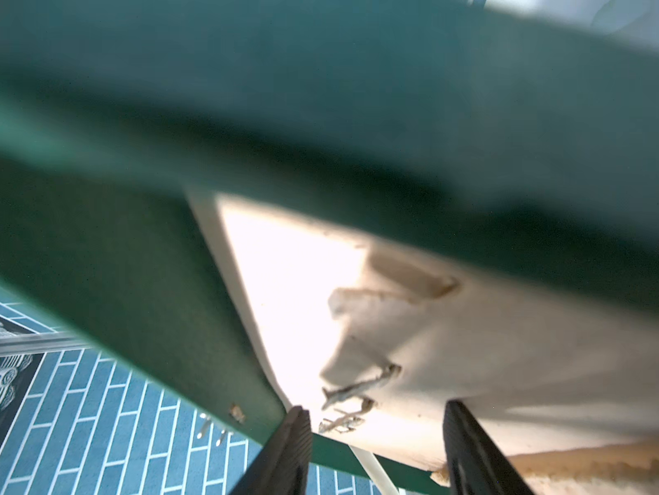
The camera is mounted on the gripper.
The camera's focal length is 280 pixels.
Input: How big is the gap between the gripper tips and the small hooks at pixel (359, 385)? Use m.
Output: Approx. 0.010m
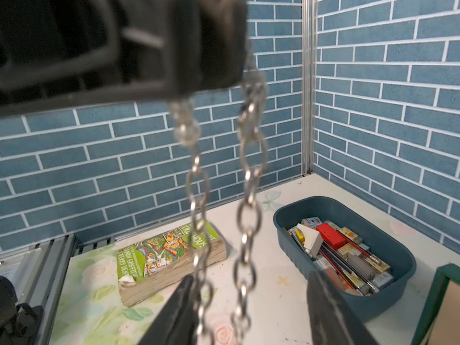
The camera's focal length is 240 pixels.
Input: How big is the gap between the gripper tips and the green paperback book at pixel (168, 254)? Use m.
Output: Approx. 0.442m
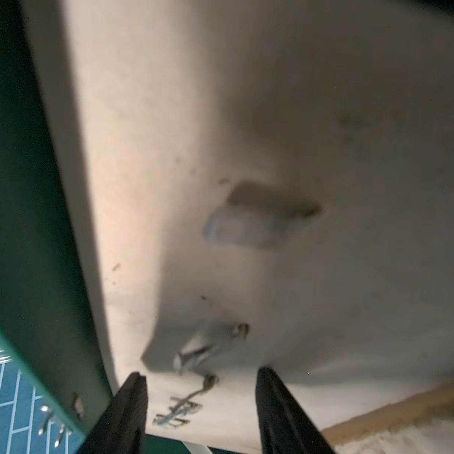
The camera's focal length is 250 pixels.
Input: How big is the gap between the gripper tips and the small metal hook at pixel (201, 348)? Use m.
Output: Approx. 0.017m
